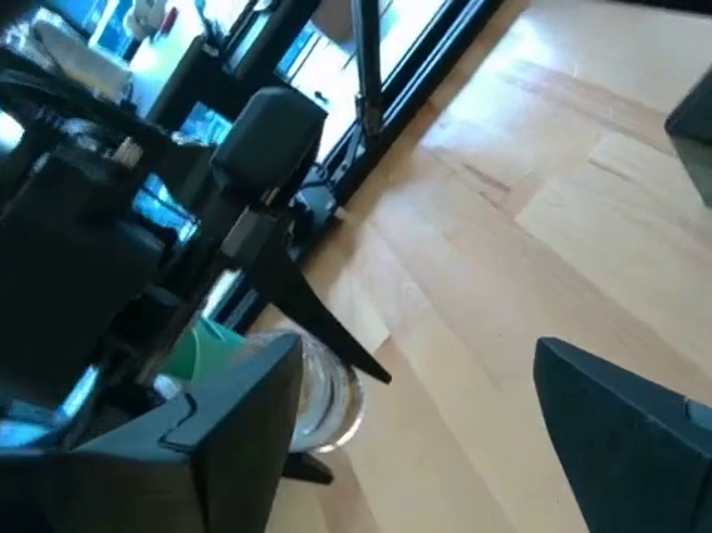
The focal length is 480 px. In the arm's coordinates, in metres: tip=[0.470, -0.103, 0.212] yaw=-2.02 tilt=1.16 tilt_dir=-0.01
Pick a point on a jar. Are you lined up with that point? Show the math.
Jar: pixel (326, 393)
Going straight down, the gripper lands at: (696, 497)
Gap right in the image: about -0.058 m
Gap up in the image: about 0.014 m
Image right, in the arm's axes = (cos(yaw), sin(yaw)) = (cos(-2.02), sin(-2.02)) = (-0.434, -0.901)
Image up, in the arm's axes = (-sin(yaw), cos(yaw)) = (0.901, -0.434)
Move = gap right * image right + gap up * image up = -0.058 * (-0.434, -0.901) + 0.014 * (0.901, -0.434) = (0.038, 0.046) m
Target = tip + move = (0.470, -0.103) + (0.038, 0.046) = (0.508, -0.057) m
Distance to move = sqrt(0.038^2 + 0.046^2) = 0.060 m
Lined up (within 0.02 m)? 0.060 >= 0.02, so no
